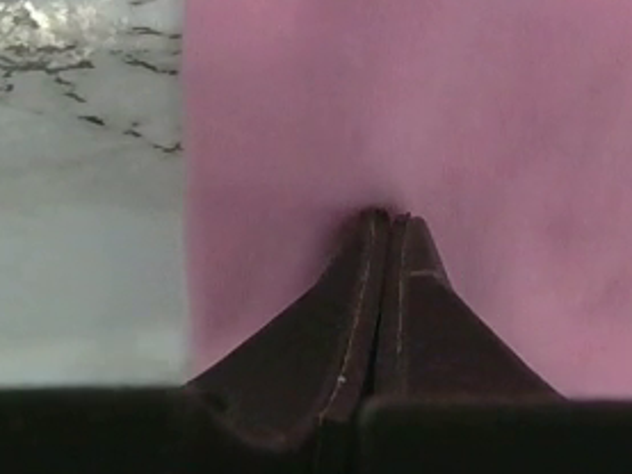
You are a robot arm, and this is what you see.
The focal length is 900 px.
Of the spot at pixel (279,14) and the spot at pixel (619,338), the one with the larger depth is the spot at pixel (619,338).
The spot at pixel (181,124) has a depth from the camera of 14.2 cm.
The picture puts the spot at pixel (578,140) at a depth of 14.7 cm.
